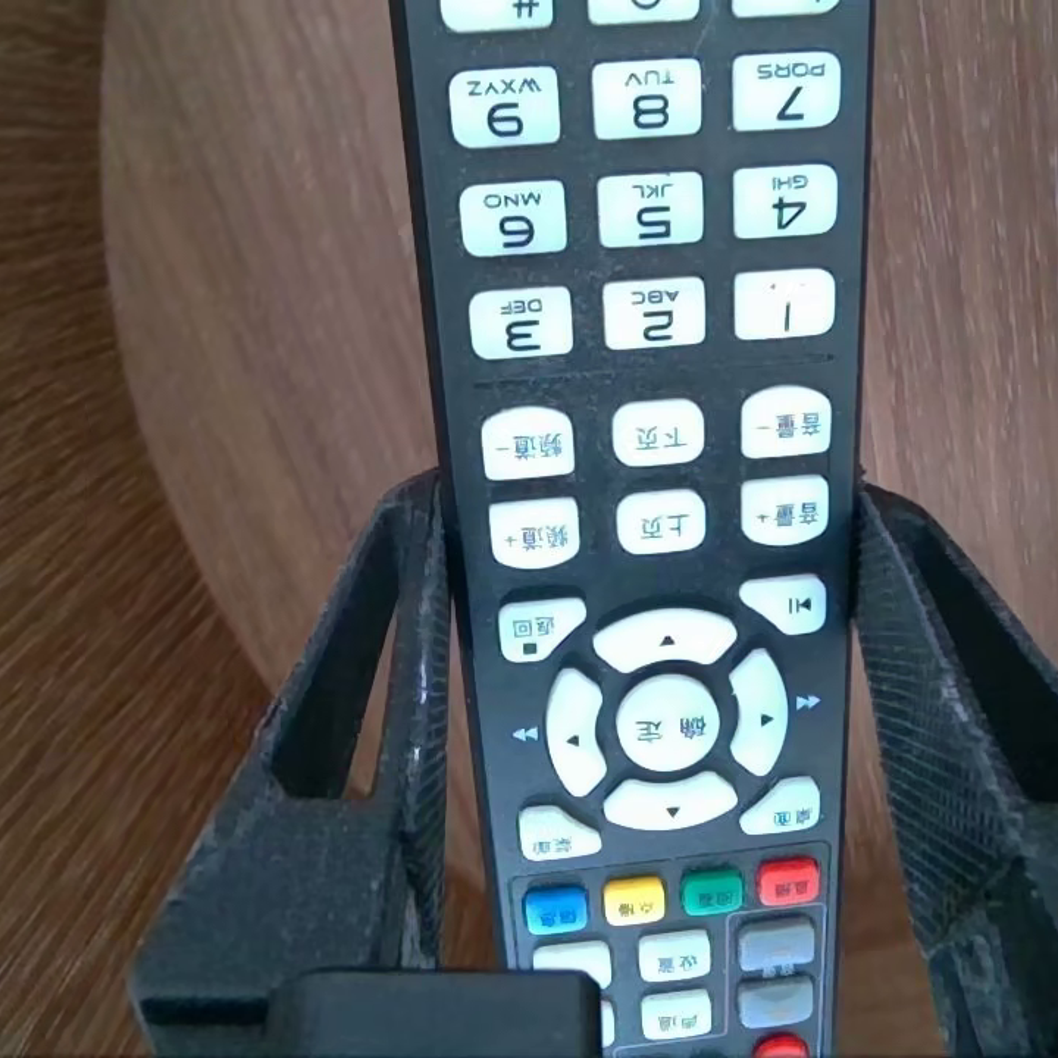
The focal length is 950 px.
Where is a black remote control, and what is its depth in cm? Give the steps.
Pixel: (653, 293)
Edges: (454, 529), (851, 529)
Size in the image = 851 − 454 = 397 px
Physical size ≈ 4.6 cm
Depth = focal length × physical size ÷ size in the image = 950 × 4.6 ÷ 397 = 11.0 cm
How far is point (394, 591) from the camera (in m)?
0.10
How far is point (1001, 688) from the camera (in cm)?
9.0
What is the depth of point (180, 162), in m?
0.18
